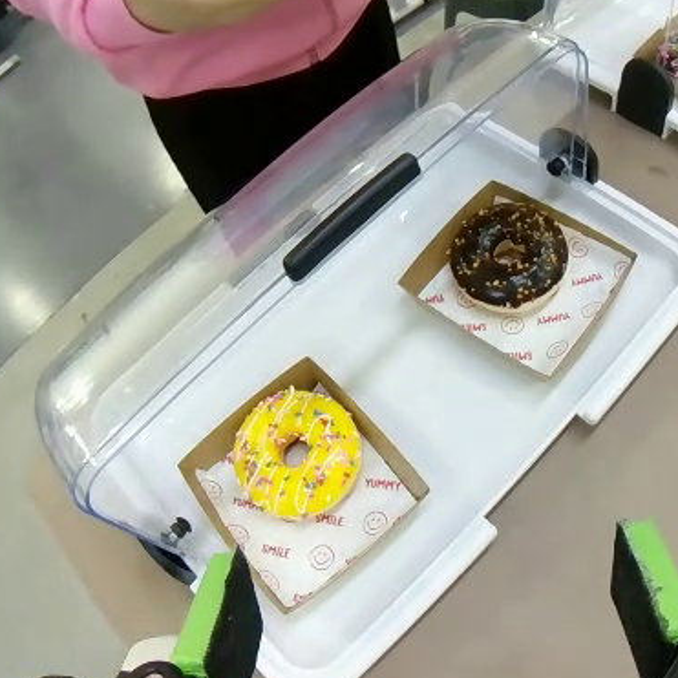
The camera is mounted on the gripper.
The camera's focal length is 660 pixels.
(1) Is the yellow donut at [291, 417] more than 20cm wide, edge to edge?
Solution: No.
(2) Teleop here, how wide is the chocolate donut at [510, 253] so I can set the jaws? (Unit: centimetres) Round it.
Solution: 9
